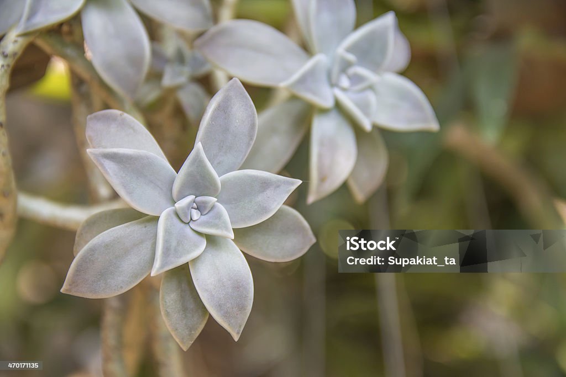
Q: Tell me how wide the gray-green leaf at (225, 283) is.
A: 1.9cm
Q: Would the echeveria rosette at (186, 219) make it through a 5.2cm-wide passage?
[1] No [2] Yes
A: 1
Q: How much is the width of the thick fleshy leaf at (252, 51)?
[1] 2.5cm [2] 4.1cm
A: 1
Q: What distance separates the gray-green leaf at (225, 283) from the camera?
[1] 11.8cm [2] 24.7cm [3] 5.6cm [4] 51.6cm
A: 2
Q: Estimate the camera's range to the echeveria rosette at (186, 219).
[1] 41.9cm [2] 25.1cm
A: 2
